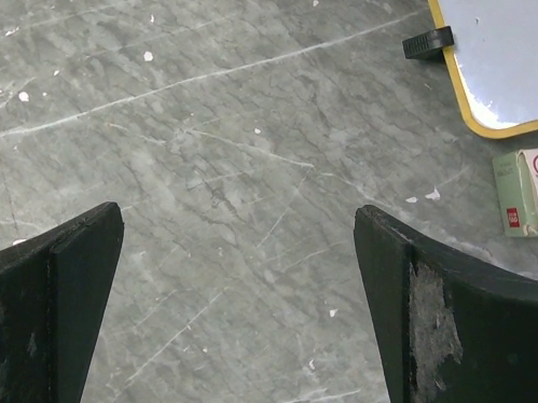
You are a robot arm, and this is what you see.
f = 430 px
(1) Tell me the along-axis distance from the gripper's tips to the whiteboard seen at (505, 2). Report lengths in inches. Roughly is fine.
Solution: 7 inches.
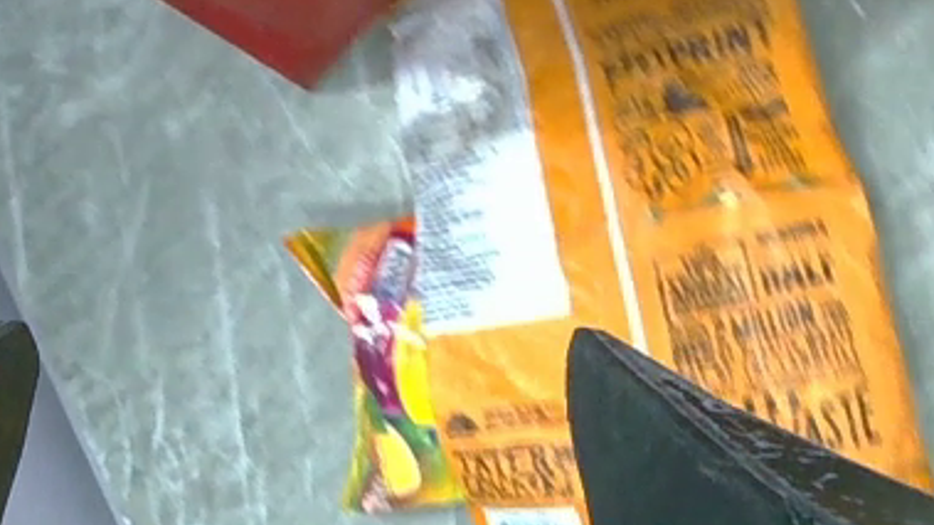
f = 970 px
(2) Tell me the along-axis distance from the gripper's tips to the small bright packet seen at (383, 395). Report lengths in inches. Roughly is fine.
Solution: 5 inches.
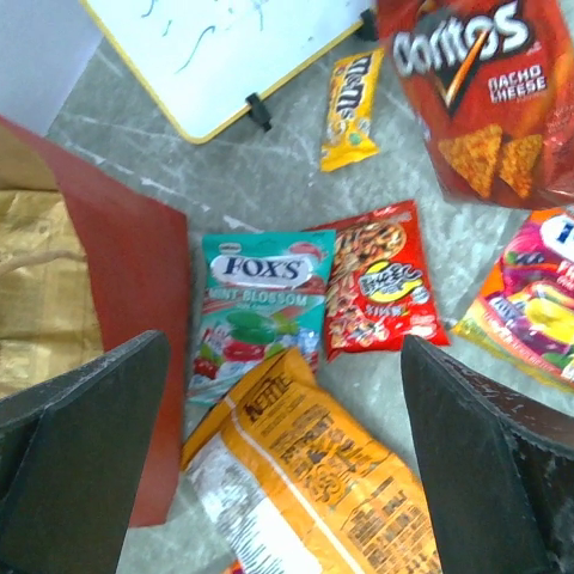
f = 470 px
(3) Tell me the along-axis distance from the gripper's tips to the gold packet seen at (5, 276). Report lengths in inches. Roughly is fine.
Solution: 8 inches.
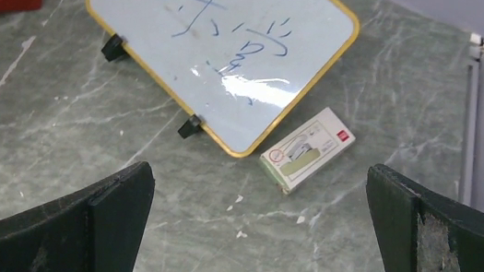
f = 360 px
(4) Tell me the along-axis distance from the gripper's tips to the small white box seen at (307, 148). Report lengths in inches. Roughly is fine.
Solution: 7 inches.
